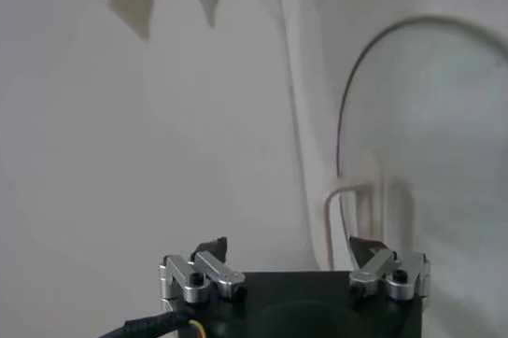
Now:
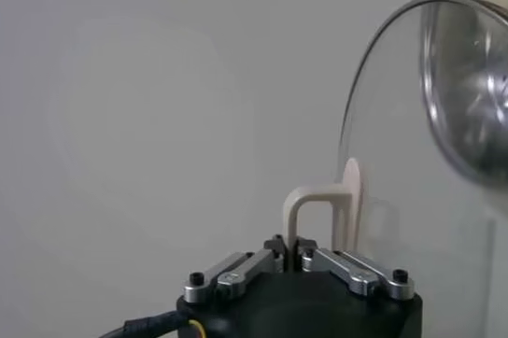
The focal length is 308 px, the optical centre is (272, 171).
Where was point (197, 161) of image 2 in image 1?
out of view
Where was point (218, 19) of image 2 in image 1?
out of view
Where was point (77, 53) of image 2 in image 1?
out of view
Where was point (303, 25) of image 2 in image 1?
out of view
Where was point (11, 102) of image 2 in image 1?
out of view
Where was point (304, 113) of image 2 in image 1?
[88, 46]
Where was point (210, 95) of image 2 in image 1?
out of view
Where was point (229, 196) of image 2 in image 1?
[21, 148]
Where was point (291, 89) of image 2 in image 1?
[68, 21]
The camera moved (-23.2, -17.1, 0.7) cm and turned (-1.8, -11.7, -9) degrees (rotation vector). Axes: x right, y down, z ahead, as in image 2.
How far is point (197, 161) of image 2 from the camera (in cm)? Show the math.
Same point in image 1: out of view, so can't triangulate
Depth ≈ 61.4 cm
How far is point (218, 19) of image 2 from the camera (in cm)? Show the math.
Same point in image 1: out of view, so can't triangulate
Depth ≈ 56.4 cm
